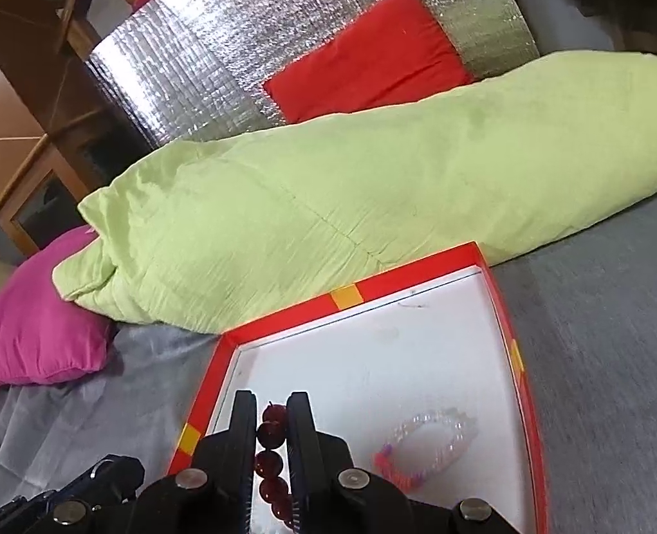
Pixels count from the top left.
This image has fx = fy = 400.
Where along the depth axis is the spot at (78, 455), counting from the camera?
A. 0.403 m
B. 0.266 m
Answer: A. 0.403 m
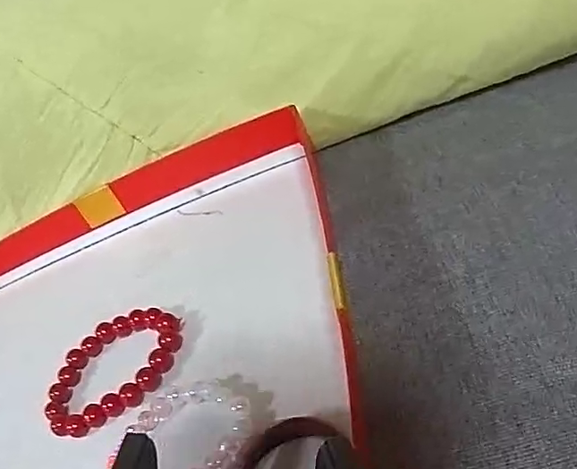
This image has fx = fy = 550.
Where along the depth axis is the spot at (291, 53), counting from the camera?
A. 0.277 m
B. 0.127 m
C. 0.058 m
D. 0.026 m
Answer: A. 0.277 m
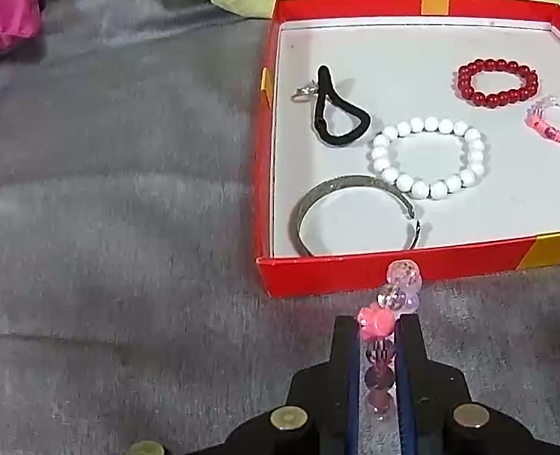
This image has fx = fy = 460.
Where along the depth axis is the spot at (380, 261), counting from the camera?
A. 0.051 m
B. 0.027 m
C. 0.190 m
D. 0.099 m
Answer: C. 0.190 m
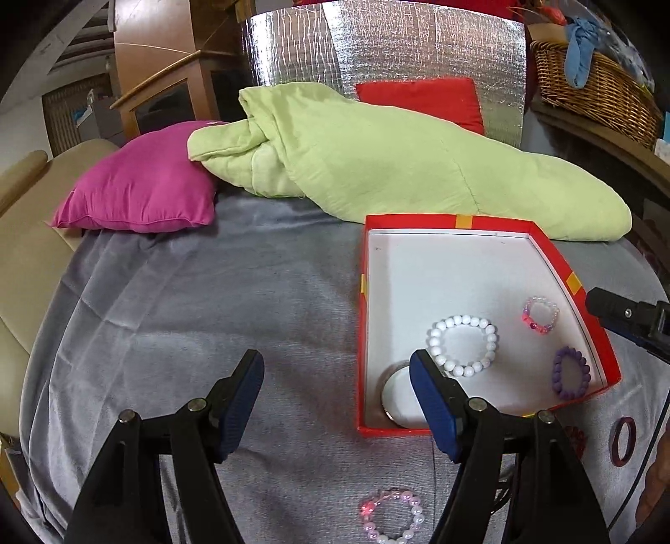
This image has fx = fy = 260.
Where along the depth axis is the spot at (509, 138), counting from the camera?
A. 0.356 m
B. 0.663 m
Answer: B. 0.663 m
